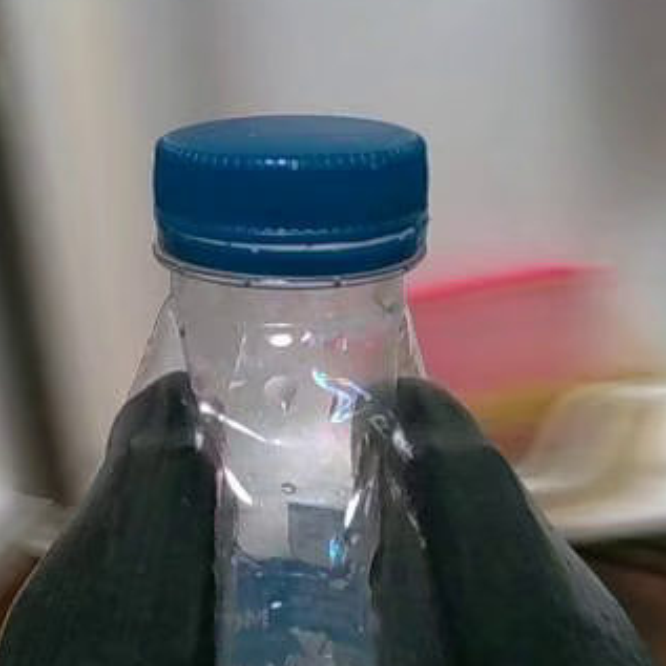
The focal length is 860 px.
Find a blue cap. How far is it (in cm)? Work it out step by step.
Pixel: (282, 196)
Endpoints: (154, 197), (425, 197)
Apparent size = 425 - 154 = 271 px
Actual size ≈ 2.7 cm
Depth = focal length × actual size / apparent size = 860 × 2.7 / 271 = 8.6 cm
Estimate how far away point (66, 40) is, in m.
0.23
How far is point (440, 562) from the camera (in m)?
0.07
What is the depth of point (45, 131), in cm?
23.1
